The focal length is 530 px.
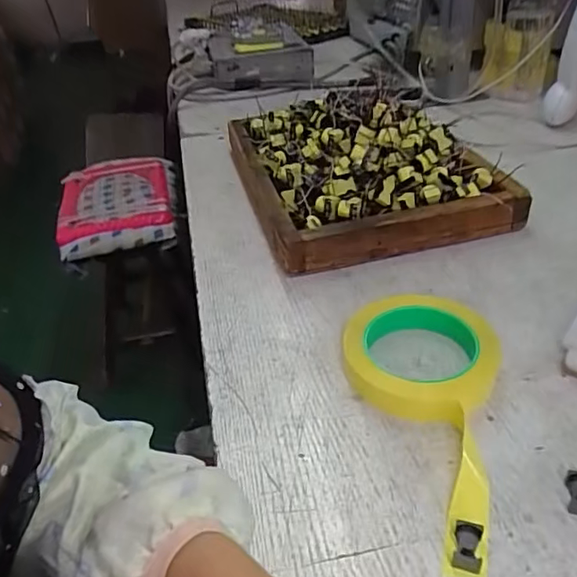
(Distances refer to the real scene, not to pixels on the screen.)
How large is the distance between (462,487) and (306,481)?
0.299ft

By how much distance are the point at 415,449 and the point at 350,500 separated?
0.176ft

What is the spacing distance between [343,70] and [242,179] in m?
0.47

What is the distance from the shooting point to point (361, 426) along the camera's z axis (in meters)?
0.35

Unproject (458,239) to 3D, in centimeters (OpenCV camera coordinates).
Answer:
(16.5, -4.8, 51.8)

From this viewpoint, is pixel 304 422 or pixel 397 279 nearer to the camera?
pixel 304 422

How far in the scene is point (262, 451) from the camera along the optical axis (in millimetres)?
347

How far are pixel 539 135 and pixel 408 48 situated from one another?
35.8 cm

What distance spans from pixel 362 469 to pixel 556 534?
0.11 m

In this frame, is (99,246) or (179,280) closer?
(99,246)

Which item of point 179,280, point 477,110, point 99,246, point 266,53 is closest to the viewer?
point 477,110

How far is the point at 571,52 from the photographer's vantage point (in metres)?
0.70

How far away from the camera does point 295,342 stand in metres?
0.42

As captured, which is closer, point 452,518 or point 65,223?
point 452,518

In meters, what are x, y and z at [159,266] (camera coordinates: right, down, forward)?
(-0.320, -0.055, 1.318)

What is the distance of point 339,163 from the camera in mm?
528

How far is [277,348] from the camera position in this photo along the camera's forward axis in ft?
1.38

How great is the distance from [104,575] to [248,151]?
0.50 m

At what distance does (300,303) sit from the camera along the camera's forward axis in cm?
45.8

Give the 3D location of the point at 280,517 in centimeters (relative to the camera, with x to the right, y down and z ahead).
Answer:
(-0.5, 13.3, 30.9)

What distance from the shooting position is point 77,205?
1219 mm

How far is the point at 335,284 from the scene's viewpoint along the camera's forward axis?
0.48 meters

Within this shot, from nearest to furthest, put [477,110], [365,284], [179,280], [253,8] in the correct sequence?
[365,284], [477,110], [179,280], [253,8]
